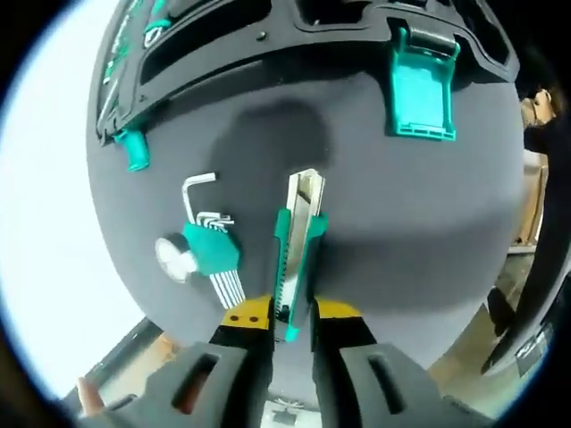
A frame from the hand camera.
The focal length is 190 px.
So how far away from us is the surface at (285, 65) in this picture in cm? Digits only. 8.9
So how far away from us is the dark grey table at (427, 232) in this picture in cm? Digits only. 9.4
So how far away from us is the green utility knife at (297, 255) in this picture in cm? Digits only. 12.0
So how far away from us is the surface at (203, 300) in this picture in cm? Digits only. 19.5
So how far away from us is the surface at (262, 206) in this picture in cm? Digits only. 12.6
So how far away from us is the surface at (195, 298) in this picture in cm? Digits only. 20.2
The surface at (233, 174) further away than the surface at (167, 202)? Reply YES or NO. NO
